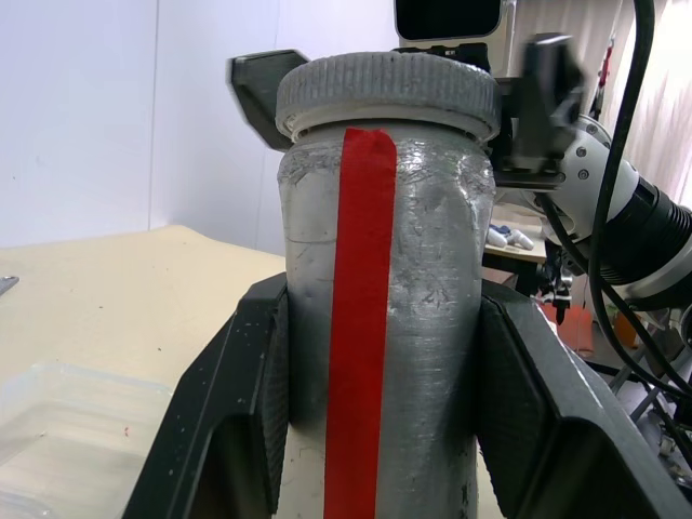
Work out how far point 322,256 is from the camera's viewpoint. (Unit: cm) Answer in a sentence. From where the picture was taken, point 322,256 is about 7.5 centimetres away.
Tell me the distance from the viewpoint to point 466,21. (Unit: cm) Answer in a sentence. From where the picture was taken, point 466,21 is about 16.3 centimetres away.
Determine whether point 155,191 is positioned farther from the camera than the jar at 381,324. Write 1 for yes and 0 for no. 1
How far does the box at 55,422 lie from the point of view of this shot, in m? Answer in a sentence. The camera is separated from the box at 55,422 by 0.270 metres.
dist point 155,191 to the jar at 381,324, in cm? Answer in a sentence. The jar at 381,324 lies at a distance from point 155,191 of about 83.0 centimetres.
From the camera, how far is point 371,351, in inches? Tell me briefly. The camera sees point 371,351 at a depth of 2.8 inches.
